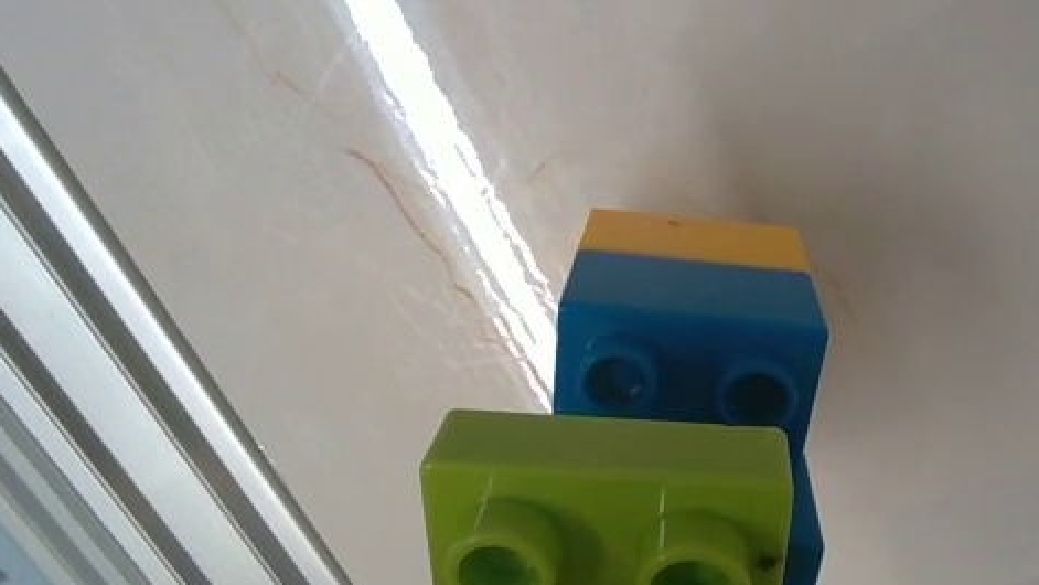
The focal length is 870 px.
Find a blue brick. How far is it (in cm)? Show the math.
Pixel: (665, 338)
Endpoints: (559, 322), (818, 366)
Span in pixels = √((818 - 559)² + (366 - 322)²) = 263 px
True span ≈ 3.2 cm
Distance = focal length × true span / span in pixels = 870 × 3.2 / 263 = 10.6 cm
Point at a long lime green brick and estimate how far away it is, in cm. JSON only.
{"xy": [609, 548], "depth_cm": 7.5}
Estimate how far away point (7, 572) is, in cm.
25.7
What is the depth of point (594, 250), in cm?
12.0
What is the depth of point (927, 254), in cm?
16.9
